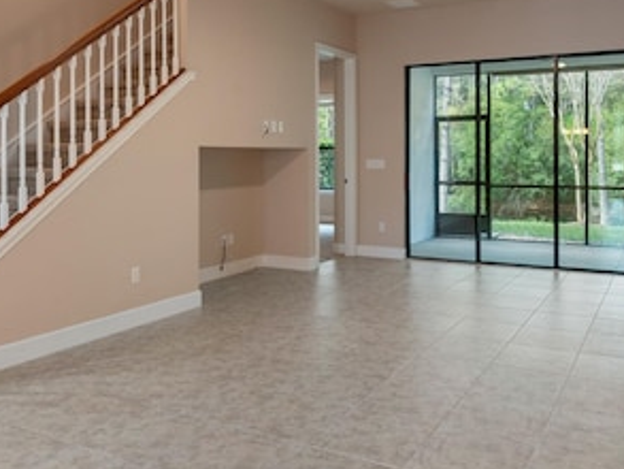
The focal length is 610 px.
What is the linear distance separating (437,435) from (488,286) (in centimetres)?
338

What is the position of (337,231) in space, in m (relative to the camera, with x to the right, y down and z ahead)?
(0.38, -0.07, 8.17)

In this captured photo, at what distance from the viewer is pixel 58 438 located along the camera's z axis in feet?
9.91

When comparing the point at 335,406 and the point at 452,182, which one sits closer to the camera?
the point at 335,406

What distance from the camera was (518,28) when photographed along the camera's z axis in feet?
21.5

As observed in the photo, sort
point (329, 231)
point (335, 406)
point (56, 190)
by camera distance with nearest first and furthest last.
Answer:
1. point (335, 406)
2. point (56, 190)
3. point (329, 231)

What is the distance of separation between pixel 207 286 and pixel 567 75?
4.54 m

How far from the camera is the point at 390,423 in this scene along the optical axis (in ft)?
9.81

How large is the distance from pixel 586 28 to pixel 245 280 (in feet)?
15.0

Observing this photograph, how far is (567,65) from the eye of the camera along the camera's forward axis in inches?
253

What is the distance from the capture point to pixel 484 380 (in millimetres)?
3478

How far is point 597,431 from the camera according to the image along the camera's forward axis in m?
2.78

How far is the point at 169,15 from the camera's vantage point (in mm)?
5274

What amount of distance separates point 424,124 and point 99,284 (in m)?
4.53

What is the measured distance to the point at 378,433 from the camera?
114 inches

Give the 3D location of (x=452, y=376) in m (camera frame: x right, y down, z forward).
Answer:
(0.84, 0.82, 3.57)

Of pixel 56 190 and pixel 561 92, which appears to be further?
pixel 561 92

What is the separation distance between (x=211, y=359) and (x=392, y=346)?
1.19 m

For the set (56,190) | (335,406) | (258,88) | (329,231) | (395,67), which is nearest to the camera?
(335,406)

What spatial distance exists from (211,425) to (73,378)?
1.16 metres

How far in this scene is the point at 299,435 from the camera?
2.91 m

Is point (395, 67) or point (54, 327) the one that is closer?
point (54, 327)

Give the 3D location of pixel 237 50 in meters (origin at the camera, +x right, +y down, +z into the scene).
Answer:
(-0.67, -1.75, 5.70)
